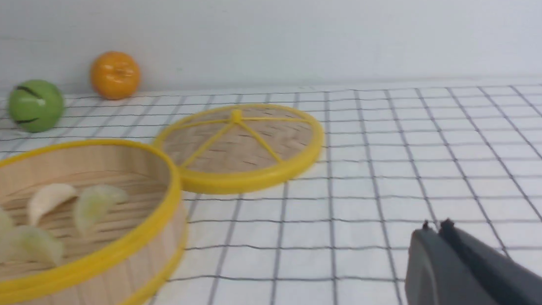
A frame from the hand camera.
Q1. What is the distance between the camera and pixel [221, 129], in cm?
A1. 51.9 centimetres

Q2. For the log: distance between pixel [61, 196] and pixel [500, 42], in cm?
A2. 61.1 centimetres

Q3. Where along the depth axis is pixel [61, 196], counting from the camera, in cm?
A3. 40.3 centimetres

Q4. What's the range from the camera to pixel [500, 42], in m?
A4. 0.654 metres

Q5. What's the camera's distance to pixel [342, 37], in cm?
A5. 67.2 centimetres

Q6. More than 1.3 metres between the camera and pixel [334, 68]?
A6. no

